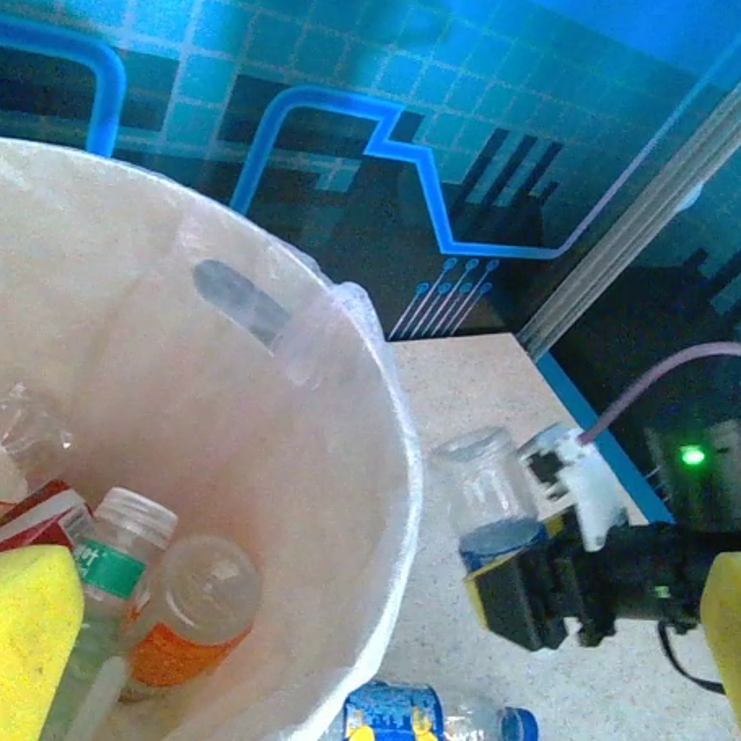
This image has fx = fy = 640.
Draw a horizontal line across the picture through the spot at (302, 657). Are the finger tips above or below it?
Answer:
In the picture, the finger tips are above the spot at (302, 657).
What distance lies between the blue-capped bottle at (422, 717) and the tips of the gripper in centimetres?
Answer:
About 40.3 centimeters from the blue-capped bottle at (422, 717).
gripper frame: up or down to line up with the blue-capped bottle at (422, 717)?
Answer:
Move the gripper down.
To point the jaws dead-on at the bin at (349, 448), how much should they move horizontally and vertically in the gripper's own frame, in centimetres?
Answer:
Shift 1.8 centimeters to the left and 9.2 centimeters down.
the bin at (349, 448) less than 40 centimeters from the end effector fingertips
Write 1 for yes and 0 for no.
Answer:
1
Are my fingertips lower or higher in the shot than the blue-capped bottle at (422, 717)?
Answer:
The fingertips are higher in the shot.
